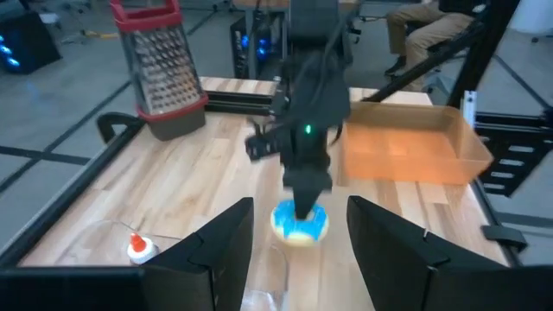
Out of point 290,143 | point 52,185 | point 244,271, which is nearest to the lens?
point 244,271

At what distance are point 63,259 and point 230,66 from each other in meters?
2.745

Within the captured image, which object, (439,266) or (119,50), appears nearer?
(439,266)

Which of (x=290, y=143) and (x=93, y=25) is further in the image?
(x=93, y=25)

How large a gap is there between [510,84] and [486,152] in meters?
2.888

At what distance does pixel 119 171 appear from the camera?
1.890ft

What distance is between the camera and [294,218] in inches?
15.43

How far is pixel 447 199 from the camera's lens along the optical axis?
0.513 metres

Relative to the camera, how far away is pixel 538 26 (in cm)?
332.7

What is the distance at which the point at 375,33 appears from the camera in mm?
3688

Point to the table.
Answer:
(380,206)

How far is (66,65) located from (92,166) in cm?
346.8

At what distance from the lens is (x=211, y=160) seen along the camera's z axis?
0.604m

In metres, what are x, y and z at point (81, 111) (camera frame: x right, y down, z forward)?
(-1.710, -0.404, 2.407)

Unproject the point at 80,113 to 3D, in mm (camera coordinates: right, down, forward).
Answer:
(-1708, -387, 2394)

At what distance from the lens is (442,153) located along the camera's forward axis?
600mm

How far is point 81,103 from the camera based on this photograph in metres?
2.523

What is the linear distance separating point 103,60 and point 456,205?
3.860 m
